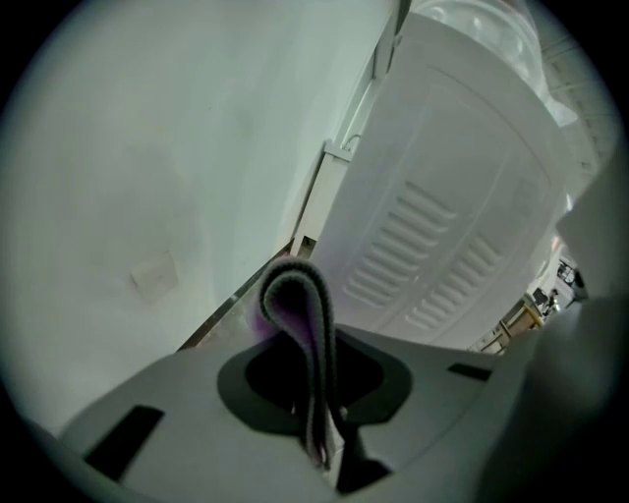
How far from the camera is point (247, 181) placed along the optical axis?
343mm

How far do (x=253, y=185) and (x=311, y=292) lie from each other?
397 millimetres

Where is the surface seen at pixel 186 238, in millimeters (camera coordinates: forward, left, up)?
(241, 252, 27)

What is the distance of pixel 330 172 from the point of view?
796 mm

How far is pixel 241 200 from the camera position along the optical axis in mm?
360

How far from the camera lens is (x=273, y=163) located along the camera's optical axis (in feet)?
1.34

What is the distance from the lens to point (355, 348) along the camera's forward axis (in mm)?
64

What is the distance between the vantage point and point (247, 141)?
27.1 centimetres

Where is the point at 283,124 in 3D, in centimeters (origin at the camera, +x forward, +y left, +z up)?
(34.4, 8.4, 36.7)

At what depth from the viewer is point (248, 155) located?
298 mm

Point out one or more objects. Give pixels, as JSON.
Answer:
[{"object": "cloth", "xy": [294, 294]}, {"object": "white wall", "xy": [147, 177]}]

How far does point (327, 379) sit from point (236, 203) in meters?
0.40

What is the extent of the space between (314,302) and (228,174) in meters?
0.34

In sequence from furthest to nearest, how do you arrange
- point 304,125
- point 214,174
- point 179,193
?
1. point 304,125
2. point 214,174
3. point 179,193

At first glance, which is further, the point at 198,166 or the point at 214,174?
the point at 214,174

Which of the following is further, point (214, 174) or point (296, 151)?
point (296, 151)

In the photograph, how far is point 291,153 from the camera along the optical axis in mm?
471

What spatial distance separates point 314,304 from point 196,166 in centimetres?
29.2
